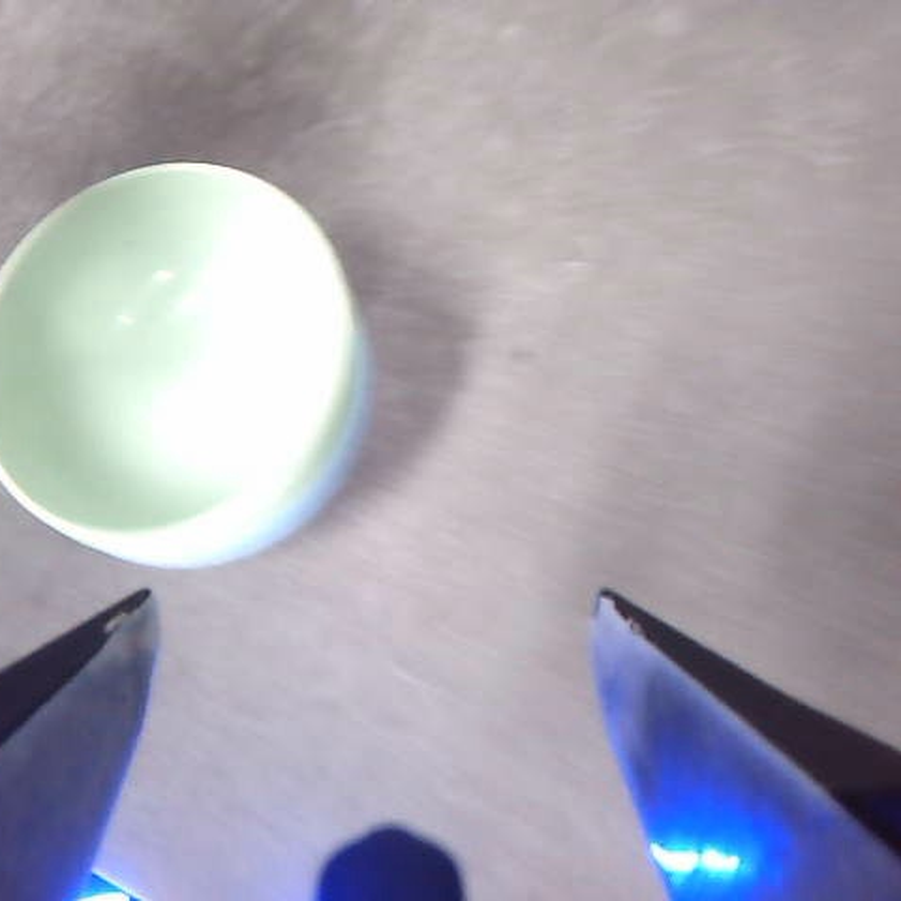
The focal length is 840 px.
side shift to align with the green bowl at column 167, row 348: Left by 8.9 cm.
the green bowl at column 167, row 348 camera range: 36.2 cm.
